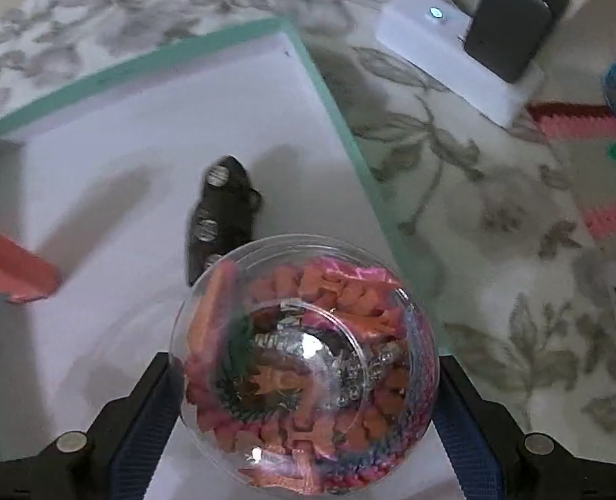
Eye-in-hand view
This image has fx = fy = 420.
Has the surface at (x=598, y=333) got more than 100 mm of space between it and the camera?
yes

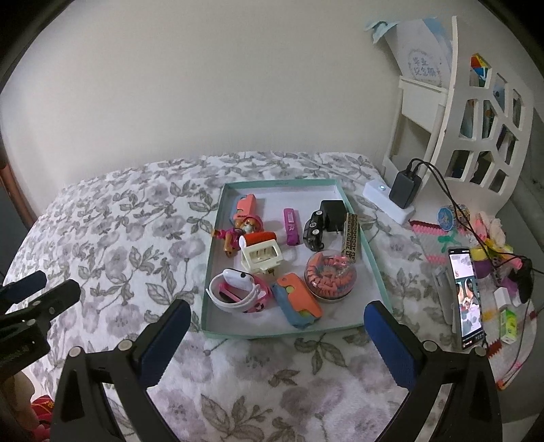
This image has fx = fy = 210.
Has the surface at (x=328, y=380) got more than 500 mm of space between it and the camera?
no

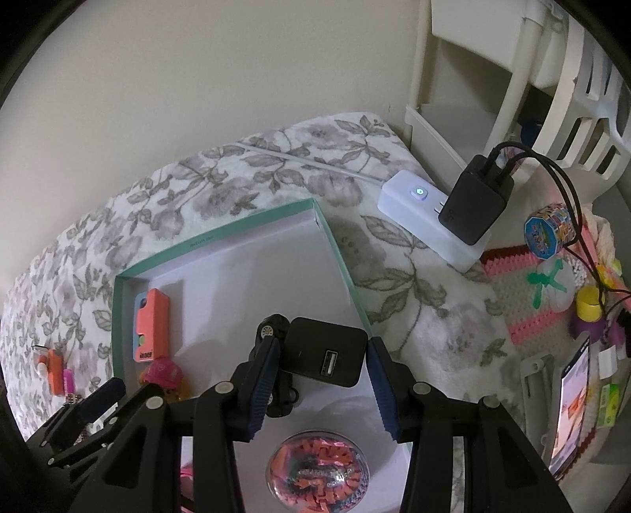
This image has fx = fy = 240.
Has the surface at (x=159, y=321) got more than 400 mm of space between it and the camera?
no

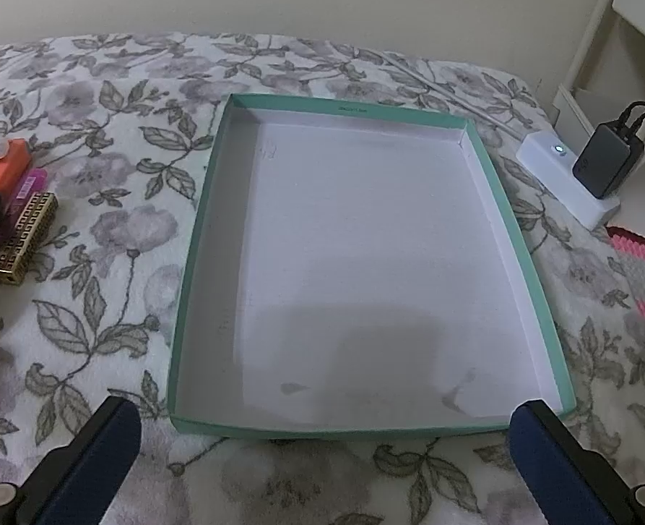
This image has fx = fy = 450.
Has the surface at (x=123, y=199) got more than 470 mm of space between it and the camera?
no

